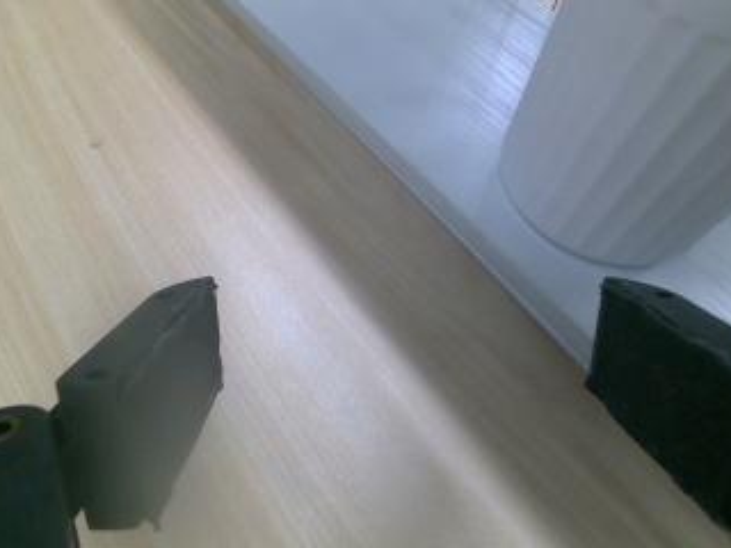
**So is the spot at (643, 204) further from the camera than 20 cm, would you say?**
no

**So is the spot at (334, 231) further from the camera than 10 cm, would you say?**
yes

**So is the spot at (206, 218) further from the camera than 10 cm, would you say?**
yes

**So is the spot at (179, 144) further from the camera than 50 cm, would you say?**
no

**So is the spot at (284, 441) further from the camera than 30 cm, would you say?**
no

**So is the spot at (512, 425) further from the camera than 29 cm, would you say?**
no

